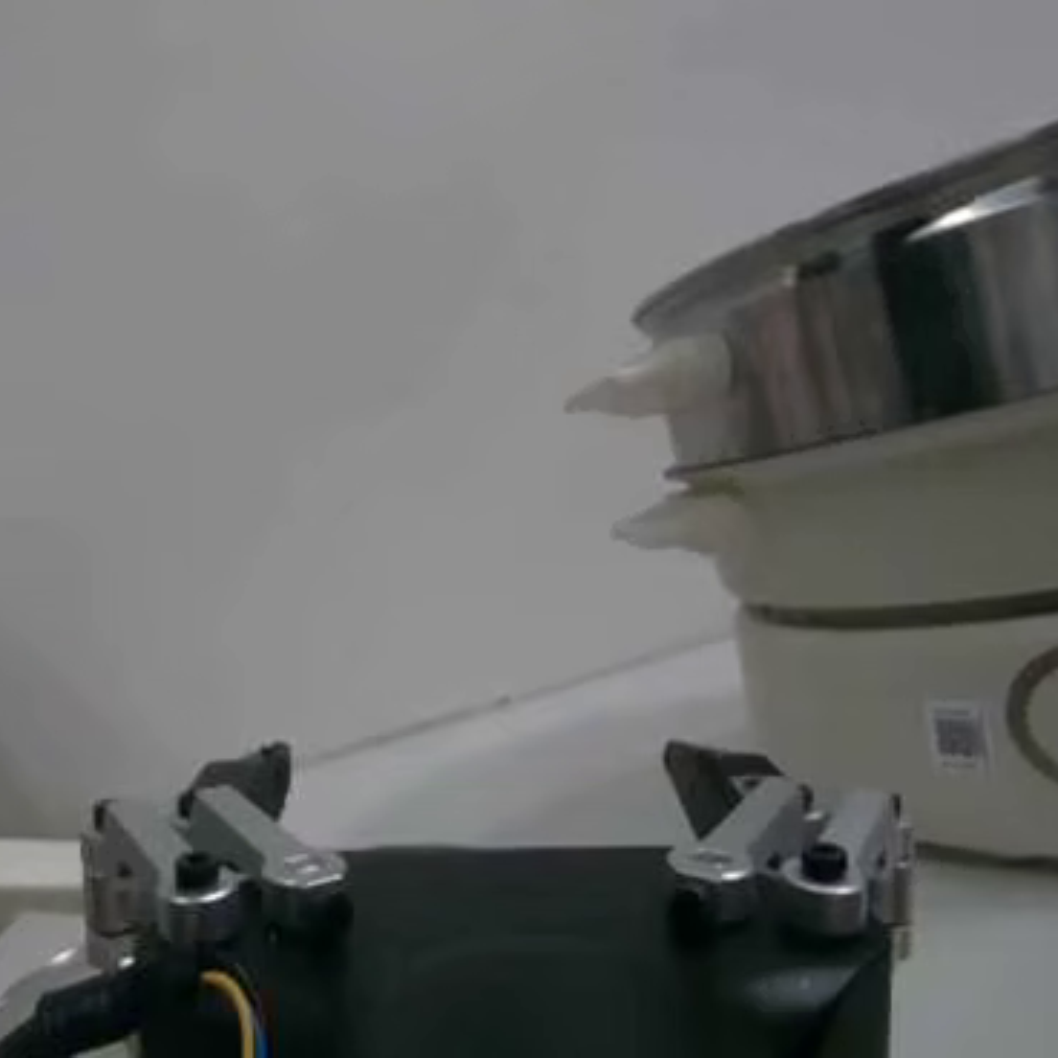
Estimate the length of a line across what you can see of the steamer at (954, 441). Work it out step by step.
True size ~ 22.0 cm
Edge pixels: (954, 162), (954, 846)
Size in the image = 846 - 162 = 684 px
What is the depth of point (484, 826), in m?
0.497
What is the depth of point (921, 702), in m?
0.314
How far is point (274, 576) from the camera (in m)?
0.723
